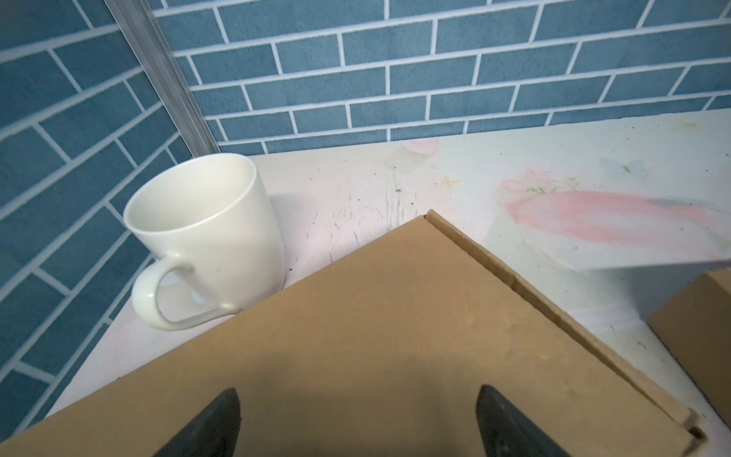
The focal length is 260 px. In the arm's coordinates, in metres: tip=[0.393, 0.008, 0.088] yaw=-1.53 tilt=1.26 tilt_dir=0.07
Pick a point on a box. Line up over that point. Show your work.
Box: pixel (359, 362)
Going straight down, the gripper lands at: (359, 420)
Gap right in the picture ≈ 0.000 m
Gap up in the picture ≈ 0.024 m
Picture right, in the arm's axes = (cos(yaw), sin(yaw)) = (cos(-1.53), sin(-1.53)) = (0.041, -0.999)
Picture up, in the arm's axes = (-sin(yaw), cos(yaw)) = (0.999, 0.041)
Move = gap right × picture right + gap up × picture up = 0.000 × (0.041, -0.999) + 0.024 × (0.999, 0.041) = (0.024, 0.001) m
Goal = tip + move = (0.393, 0.008) + (0.024, 0.001) = (0.417, 0.009) m
Distance to move = √(0.024² + 0.001²) = 0.024 m
Already lined up (within 0.02 m)? 0.024 ≥ 0.02, so no
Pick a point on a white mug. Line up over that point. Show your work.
White mug: pixel (222, 214)
Going straight down, the gripper lands at: (359, 420)
Gap right in the picture ≈ -0.072 m
Gap up in the picture ≈ 0.085 m
Picture right, in the arm's axes = (cos(yaw), sin(yaw)) = (cos(-1.53), sin(-1.53)) = (0.041, -0.999)
Picture up, in the arm's axes = (-sin(yaw), cos(yaw)) = (0.999, 0.041)
Move = gap right × picture right + gap up × picture up = -0.072 × (0.041, -0.999) + 0.085 × (0.999, 0.041) = (0.082, 0.075) m
Goal = tip + move = (0.393, 0.008) + (0.082, 0.075) = (0.475, 0.083) m
Distance to move = √(0.082² + 0.075²) = 0.111 m
Already lined up (within 0.02 m)? 0.111 ≥ 0.02, so no
